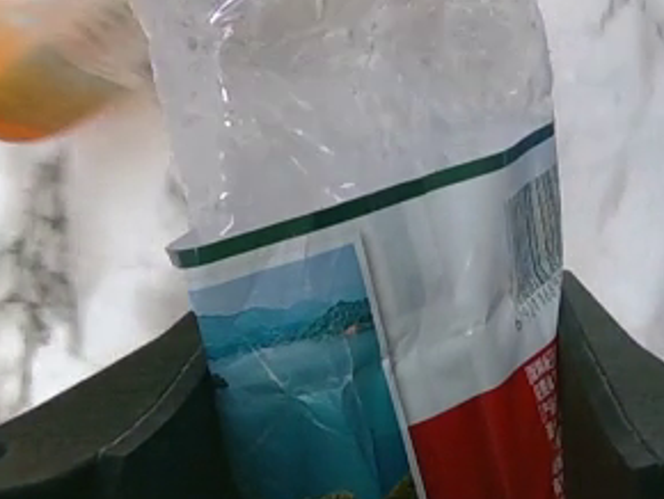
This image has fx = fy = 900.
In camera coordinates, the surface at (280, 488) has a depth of 11.0 centimeters.
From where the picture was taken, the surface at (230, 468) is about 11.2 centimeters away.
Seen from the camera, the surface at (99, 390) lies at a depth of 9.9 centimeters.
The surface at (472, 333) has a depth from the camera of 10.7 centimeters.
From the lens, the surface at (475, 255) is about 10.6 centimeters away.
